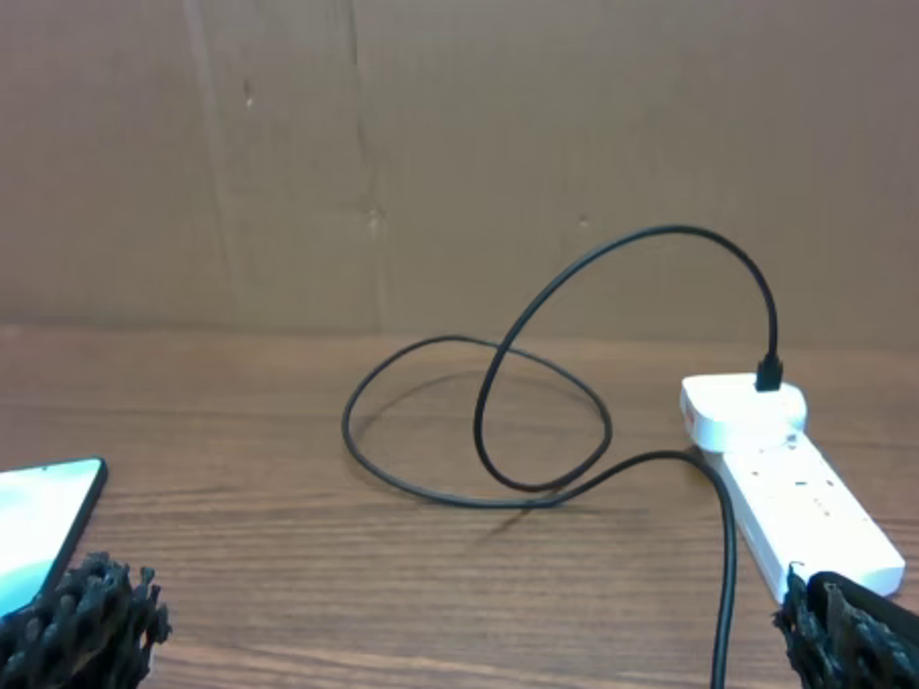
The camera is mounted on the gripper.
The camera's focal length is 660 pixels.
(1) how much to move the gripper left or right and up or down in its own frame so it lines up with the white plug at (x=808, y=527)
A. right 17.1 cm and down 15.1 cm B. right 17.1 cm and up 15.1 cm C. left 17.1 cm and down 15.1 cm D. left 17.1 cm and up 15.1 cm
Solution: A.
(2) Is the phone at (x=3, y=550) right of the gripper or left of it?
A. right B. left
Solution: B.
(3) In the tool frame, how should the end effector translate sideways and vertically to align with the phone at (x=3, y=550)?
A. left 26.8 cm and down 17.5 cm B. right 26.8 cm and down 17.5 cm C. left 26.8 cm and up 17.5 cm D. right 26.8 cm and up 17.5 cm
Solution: A.
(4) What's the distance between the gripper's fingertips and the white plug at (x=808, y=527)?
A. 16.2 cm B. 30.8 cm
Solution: B.
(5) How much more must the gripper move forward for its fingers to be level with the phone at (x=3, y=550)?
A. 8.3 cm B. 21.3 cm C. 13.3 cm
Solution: B.
